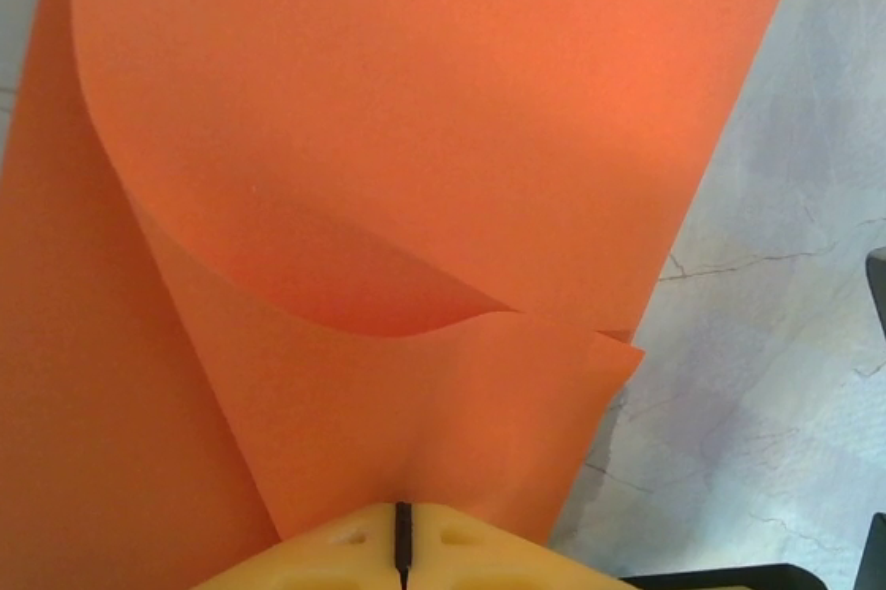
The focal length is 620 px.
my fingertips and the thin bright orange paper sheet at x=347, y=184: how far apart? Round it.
Approximately 2 in.

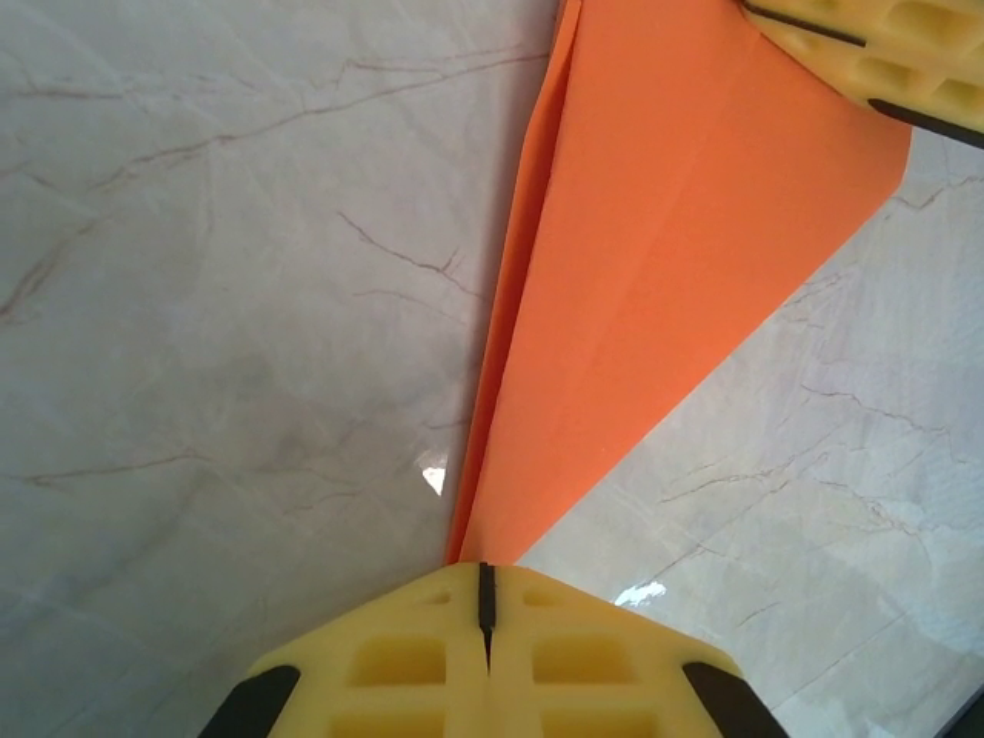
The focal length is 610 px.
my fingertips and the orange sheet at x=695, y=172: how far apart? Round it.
Approximately 3 in.

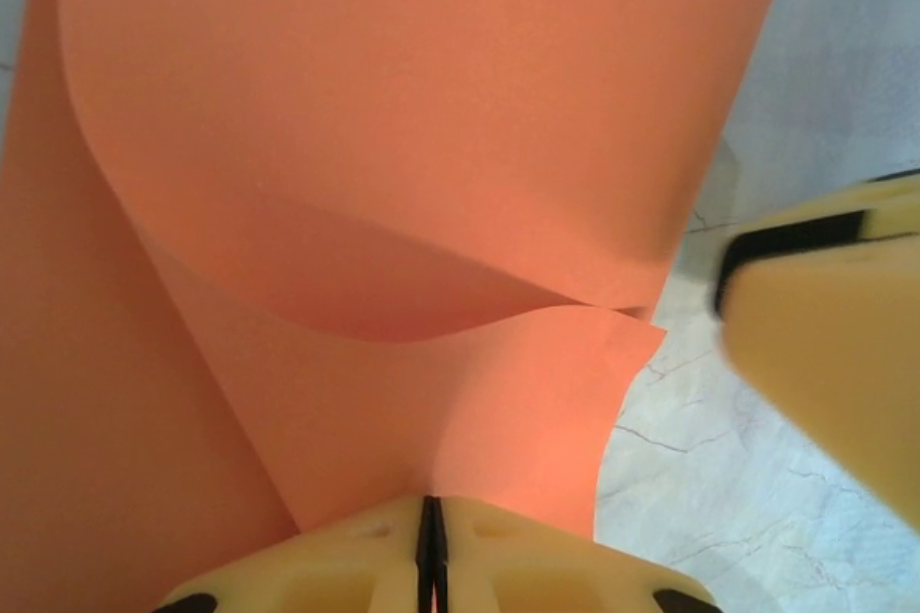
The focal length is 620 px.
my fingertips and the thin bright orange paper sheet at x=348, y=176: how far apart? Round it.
Approximately 2 in.

